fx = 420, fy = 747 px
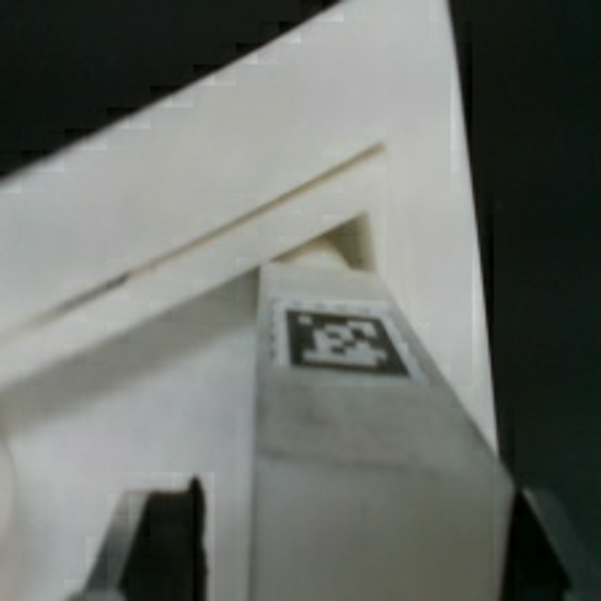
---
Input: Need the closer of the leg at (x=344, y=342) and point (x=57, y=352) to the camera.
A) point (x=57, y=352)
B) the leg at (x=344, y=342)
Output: B
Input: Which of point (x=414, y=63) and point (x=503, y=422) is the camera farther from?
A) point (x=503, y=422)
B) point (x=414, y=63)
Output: A
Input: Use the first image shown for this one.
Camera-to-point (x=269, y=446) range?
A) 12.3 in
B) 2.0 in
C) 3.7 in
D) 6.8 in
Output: B
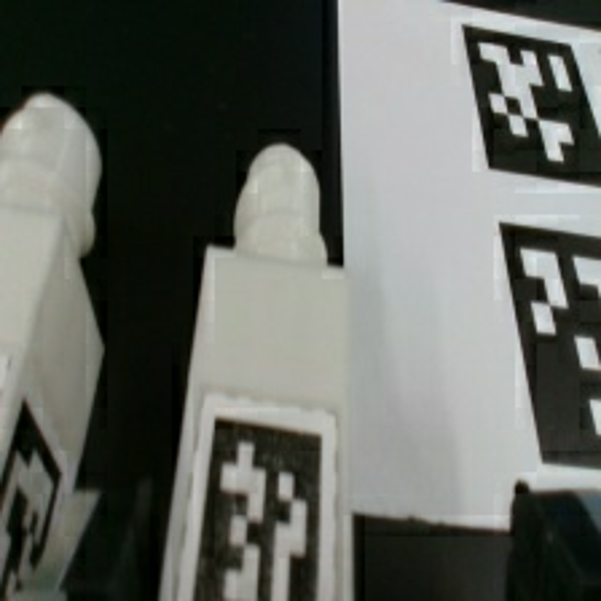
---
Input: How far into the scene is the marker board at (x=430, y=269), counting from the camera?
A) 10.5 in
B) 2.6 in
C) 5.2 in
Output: C
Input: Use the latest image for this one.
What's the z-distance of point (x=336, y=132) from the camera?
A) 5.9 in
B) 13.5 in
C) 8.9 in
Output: A
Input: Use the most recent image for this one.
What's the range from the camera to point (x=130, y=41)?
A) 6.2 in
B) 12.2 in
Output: A
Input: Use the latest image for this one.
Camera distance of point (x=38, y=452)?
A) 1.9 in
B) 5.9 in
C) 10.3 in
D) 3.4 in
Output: D
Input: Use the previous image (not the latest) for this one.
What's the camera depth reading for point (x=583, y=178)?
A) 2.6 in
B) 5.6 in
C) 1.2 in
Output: B
